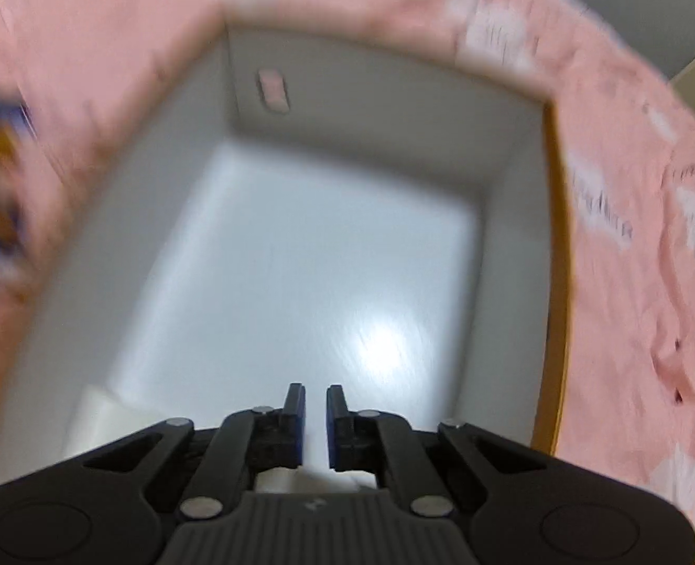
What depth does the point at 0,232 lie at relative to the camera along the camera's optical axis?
18.7cm

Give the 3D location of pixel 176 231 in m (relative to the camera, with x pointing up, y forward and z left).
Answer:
(0.038, 0.265, 0.123)

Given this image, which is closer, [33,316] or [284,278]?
[33,316]

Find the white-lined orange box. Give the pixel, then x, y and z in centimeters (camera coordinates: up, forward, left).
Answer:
(272,274), at (0.6, 26.7, 5.1)

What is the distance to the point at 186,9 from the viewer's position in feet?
1.164

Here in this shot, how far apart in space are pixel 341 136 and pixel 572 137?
34.5cm

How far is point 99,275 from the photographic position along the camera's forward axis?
7.56 inches

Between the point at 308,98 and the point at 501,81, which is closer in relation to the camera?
the point at 501,81

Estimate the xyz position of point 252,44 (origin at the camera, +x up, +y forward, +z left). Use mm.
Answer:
(164, 228, 61)

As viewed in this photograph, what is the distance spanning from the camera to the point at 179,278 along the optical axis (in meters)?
0.255

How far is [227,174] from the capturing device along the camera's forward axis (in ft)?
0.967

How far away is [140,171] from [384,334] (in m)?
0.189

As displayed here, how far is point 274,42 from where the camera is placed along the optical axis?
0.736ft

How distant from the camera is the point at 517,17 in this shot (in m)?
0.463

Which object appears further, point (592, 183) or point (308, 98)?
point (592, 183)

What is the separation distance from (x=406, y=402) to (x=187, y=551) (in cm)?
22.1

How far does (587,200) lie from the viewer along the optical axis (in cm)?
40.6

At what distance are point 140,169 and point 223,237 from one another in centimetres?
8.4
